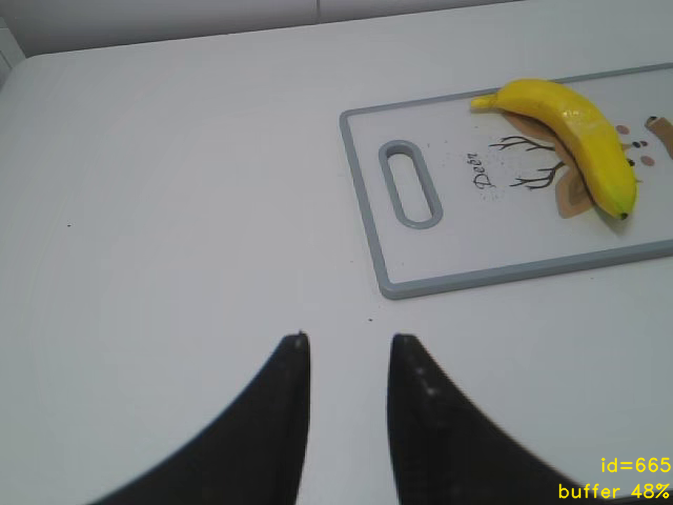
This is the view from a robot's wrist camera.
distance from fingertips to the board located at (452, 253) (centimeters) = 31
